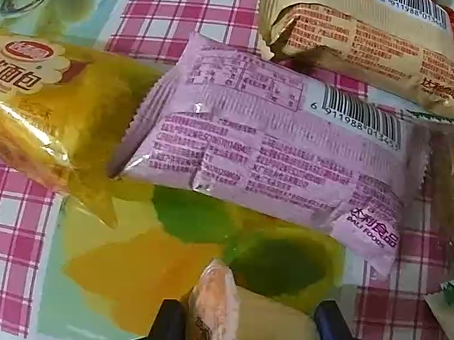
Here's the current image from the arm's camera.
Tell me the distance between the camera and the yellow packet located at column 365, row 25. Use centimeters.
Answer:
Approximately 12.0 centimeters.
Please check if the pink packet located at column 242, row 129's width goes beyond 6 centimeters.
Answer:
no
